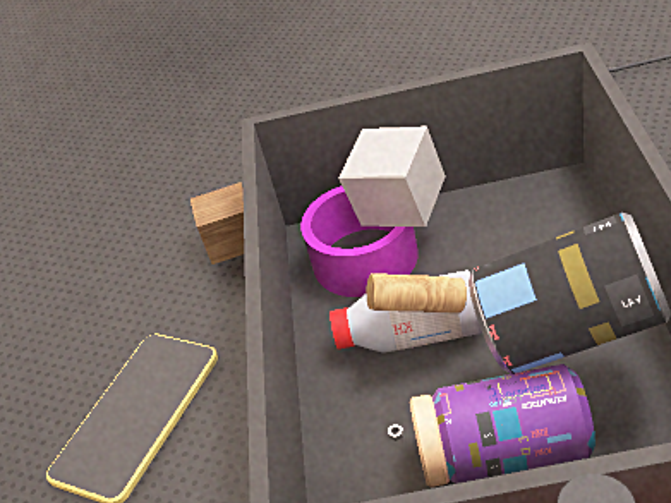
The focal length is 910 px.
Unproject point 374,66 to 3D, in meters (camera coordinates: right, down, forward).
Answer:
(0.045, -0.209, 1.023)

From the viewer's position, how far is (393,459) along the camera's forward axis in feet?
2.081

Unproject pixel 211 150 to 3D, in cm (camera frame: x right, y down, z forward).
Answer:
(-13.1, -10.8, 96.4)

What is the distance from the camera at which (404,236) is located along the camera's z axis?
29.07 inches

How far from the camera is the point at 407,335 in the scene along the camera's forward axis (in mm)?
677

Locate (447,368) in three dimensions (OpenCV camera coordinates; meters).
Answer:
(0.084, 0.088, 0.684)

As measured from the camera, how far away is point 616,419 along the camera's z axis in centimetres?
62.2

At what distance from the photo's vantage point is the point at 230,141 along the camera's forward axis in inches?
38.15

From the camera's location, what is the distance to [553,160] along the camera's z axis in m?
0.820

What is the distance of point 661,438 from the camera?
23.80 inches

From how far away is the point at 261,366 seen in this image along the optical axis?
1.850ft

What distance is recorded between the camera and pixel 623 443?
1.993 feet
